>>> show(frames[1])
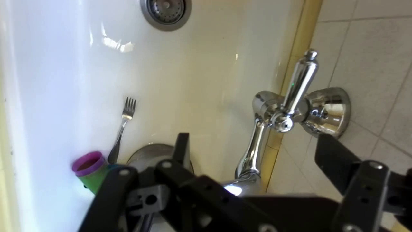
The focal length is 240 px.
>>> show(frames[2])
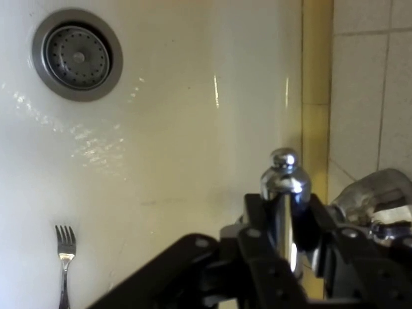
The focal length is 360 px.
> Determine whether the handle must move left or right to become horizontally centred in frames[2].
Right
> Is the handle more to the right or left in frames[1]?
Right
